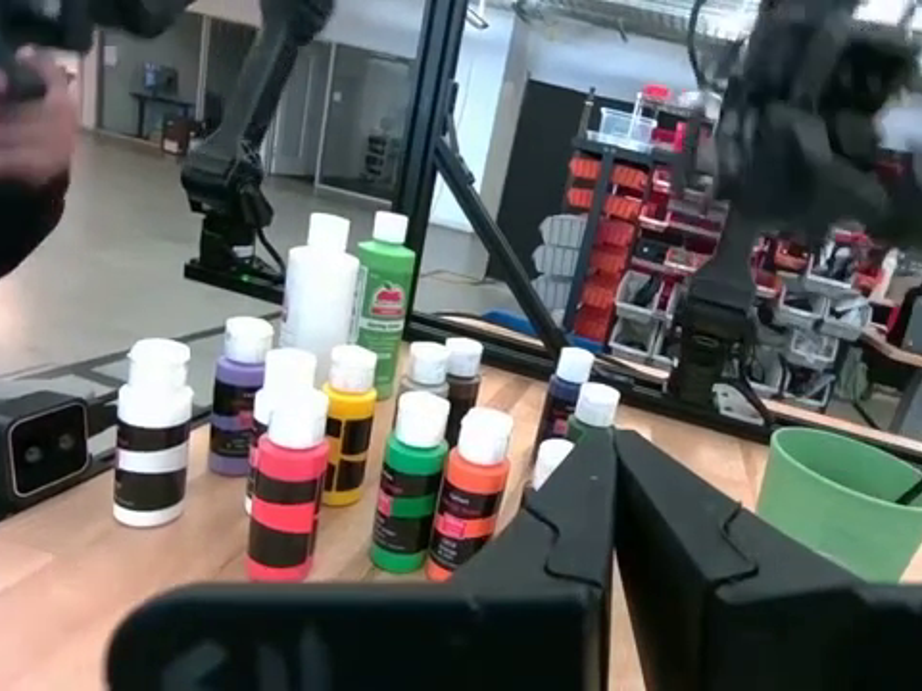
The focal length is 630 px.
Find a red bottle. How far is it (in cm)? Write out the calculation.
Pixel: (294, 448)
Edges: (256, 481), (319, 488)
Apparent span = √((319 - 256)² + (488 - 481)²) = 63 px
Real span ≈ 3.0 cm
Depth = focal length × real span / apparent span = 630 × 3.0 / 63 = 30.0 cm
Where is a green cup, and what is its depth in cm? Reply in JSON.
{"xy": [871, 538], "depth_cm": 28.5}
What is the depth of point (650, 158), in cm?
186.7
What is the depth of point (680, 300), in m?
0.663
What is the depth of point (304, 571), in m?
0.323
